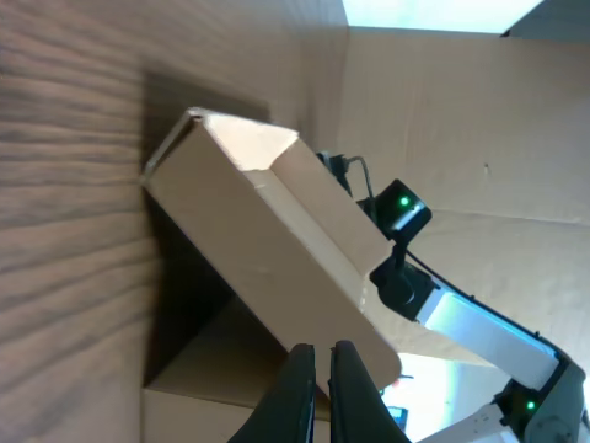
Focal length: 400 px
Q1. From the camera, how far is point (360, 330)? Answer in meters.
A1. about 0.163 meters

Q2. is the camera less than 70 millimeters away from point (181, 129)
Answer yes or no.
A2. no

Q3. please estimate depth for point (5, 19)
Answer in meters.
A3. about 0.106 meters

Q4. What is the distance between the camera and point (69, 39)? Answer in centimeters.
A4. about 12.8 centimeters

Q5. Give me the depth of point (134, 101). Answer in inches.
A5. about 6.4 inches

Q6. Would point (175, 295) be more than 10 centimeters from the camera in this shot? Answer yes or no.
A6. yes

